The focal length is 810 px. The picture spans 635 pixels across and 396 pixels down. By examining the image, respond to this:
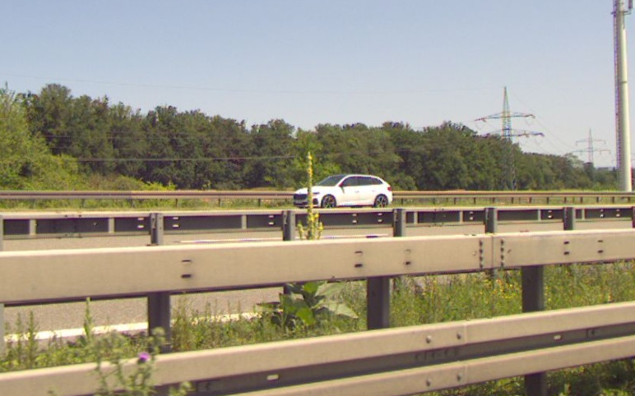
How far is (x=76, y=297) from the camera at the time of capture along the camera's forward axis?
3208mm

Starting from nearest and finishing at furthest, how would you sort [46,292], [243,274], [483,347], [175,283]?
1. [46,292]
2. [175,283]
3. [243,274]
4. [483,347]

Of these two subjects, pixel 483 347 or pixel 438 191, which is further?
pixel 438 191

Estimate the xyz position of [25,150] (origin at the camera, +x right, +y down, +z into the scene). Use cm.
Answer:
(-2010, -307, 5324)

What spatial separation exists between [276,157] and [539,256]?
57151mm

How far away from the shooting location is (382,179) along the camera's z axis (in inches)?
1356

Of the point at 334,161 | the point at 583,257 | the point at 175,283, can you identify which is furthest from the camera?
the point at 334,161

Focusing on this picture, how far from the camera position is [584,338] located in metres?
5.02

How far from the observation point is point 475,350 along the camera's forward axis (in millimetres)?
4453

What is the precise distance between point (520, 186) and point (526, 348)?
4070 centimetres

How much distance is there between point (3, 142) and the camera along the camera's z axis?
5262cm

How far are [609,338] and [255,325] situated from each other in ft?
8.62

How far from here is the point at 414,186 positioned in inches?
1572

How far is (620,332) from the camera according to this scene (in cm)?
524

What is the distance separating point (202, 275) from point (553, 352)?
2207 millimetres

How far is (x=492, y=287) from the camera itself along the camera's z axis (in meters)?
7.64

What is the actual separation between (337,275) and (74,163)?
2545 inches

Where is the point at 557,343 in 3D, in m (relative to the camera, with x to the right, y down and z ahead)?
(1.32, 0.78, 4.93)

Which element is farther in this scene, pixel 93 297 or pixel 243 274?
pixel 243 274

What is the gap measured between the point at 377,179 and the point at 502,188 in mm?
11338

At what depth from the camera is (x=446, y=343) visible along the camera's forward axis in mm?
4255

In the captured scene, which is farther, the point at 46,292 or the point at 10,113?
the point at 10,113

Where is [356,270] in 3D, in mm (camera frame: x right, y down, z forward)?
(179, 348, 4154)
